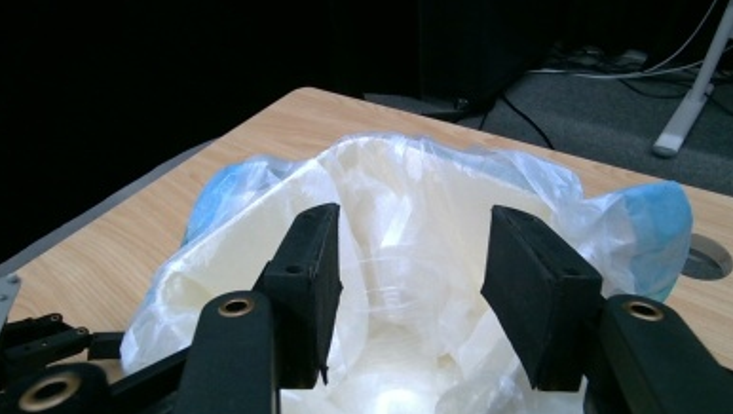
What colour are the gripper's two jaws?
Black
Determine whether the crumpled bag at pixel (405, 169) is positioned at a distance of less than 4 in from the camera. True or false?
false
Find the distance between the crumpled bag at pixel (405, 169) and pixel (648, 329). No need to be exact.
about 8 in
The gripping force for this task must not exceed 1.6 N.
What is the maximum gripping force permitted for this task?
1.6 N
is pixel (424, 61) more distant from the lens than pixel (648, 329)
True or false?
true
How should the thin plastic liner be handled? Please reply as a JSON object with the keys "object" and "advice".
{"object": "thin plastic liner", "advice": "Grasp a gathered fold gently and lift slowly to avoid tearing it."}
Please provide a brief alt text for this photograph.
Robot gripper above a bin lined with a plastic bag
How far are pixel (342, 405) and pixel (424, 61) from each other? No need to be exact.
about 56 in
